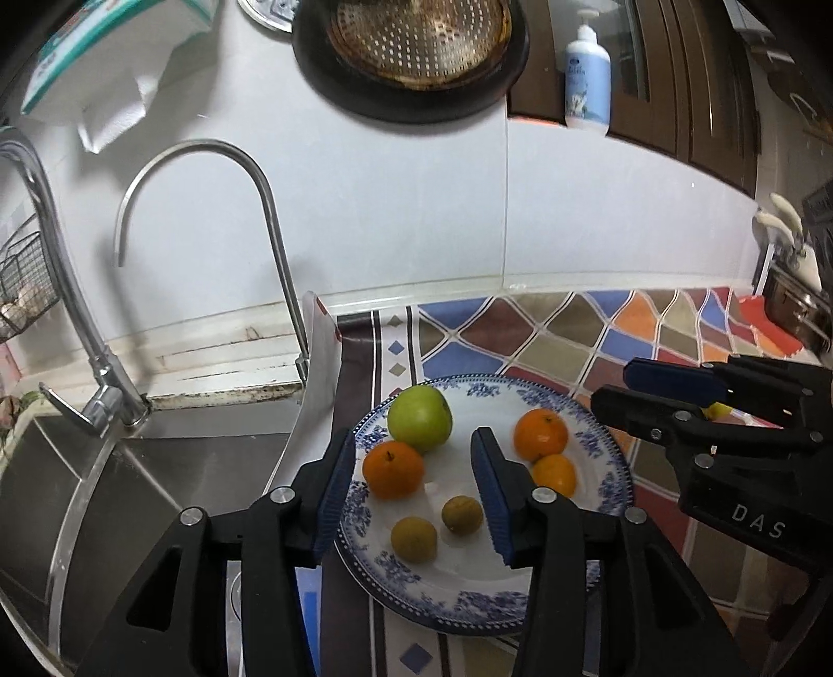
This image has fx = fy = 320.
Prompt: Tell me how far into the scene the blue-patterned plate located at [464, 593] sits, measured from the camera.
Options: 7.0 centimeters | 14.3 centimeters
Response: 14.3 centimeters

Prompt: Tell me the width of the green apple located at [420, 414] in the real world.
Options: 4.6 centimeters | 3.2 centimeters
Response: 4.6 centimeters

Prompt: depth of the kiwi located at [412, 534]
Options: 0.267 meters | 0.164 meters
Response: 0.164 meters

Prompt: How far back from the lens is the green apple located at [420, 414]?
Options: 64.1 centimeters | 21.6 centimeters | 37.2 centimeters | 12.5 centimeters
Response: 21.6 centimeters

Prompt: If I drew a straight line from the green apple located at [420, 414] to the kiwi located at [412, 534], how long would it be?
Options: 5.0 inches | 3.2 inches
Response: 3.2 inches

